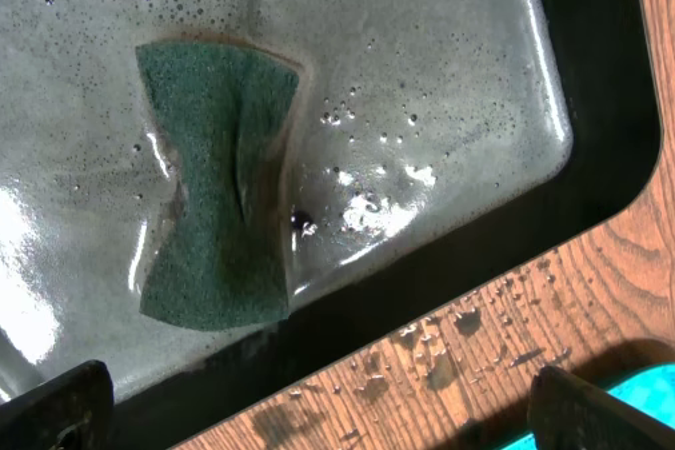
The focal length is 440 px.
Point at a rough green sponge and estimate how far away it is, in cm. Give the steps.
Position in the image: (220, 90)
Opposite edges: (217, 44), (217, 329)
Size in pixels = 329 - 44 = 285 px
True size: about 8.9 cm
Depth = focal length * true size / size in pixels = 440 * 8.9 / 285 = 13.7 cm
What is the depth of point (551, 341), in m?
0.22
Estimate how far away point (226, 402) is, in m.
0.15
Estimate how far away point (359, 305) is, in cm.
16.6
